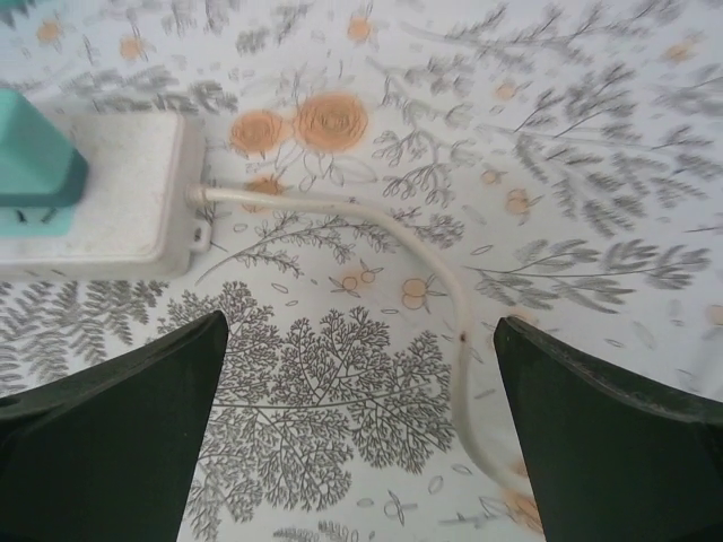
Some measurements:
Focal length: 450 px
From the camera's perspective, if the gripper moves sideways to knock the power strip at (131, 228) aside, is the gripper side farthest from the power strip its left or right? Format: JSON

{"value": "right"}

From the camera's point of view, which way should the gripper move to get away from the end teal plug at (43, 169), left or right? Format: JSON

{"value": "right"}

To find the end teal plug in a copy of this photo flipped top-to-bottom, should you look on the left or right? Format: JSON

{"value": "left"}

